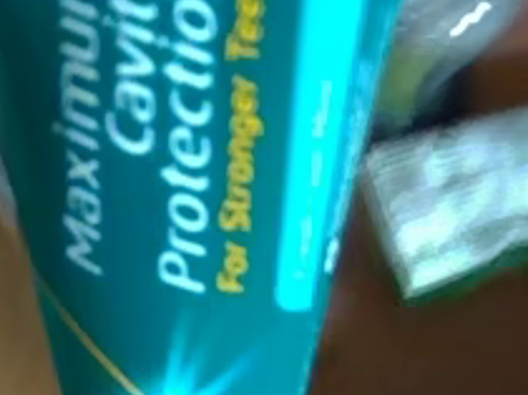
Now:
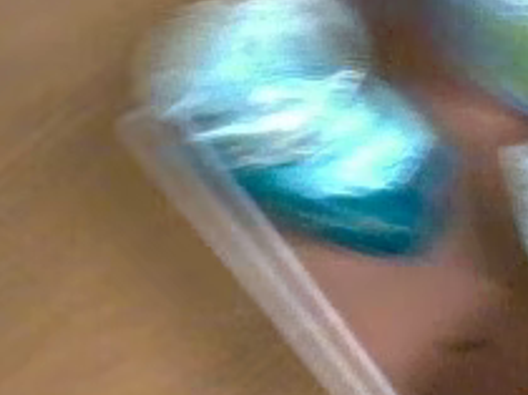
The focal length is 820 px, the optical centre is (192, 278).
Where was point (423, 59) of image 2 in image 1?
hidden
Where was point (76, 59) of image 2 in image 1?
out of view
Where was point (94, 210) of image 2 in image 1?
out of view
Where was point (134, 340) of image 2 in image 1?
out of view
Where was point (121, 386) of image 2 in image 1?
out of view
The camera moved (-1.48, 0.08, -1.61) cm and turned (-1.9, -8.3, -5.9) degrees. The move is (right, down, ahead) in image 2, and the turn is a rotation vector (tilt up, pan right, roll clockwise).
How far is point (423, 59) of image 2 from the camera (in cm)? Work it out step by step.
Match in image 1: hidden, so can't triangulate
Estimated depth ≈ 34.0 cm
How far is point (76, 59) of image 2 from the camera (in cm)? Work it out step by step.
Match in image 1: out of view, so can't triangulate
Estimated depth ≈ 39.5 cm
